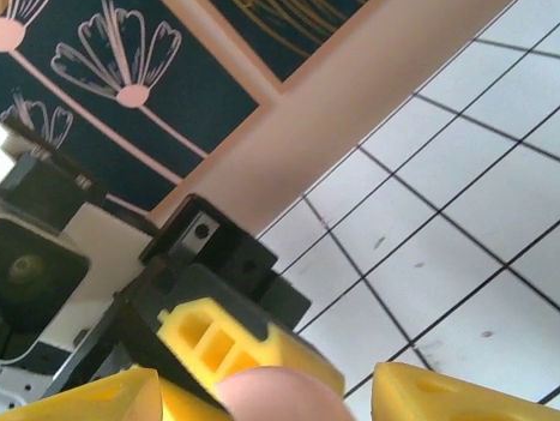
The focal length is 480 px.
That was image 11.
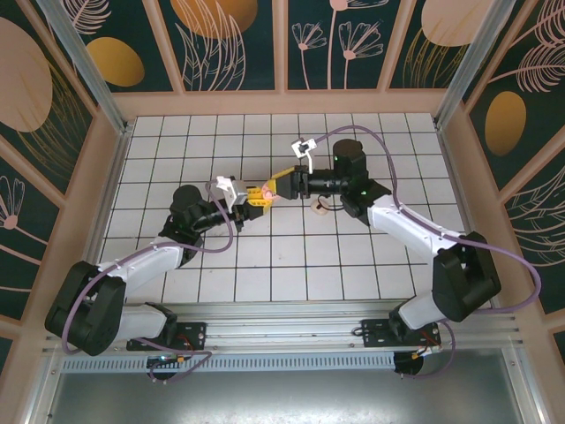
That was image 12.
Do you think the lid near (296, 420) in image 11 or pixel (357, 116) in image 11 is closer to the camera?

Of the lid near (296, 420) in image 11 and pixel (357, 116) in image 11, nearest the camera position is the lid near (296, 420) in image 11.

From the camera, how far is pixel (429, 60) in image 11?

Measured from the camera, pixel (429, 60) in image 11 is 708 millimeters away.

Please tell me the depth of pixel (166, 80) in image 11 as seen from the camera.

Relative to the camera, pixel (166, 80) in image 11 sits at a depth of 632 millimeters.

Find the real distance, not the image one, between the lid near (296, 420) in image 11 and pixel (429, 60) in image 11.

Taking depth into account, the lid near (296, 420) in image 11 and pixel (429, 60) in image 11 are 705 millimeters apart.

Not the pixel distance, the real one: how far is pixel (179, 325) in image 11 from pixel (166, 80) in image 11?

Measured point to point, pixel (179, 325) in image 11 and pixel (166, 80) in image 11 are 547 millimeters apart.

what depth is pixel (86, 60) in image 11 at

The picture puts pixel (86, 60) in image 11 at a depth of 595 millimeters.

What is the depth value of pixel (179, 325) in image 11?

Relative to the camera, pixel (179, 325) in image 11 sits at a depth of 141 millimeters.

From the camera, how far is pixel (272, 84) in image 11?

From the lens, pixel (272, 84) in image 11 is about 671 millimeters away.

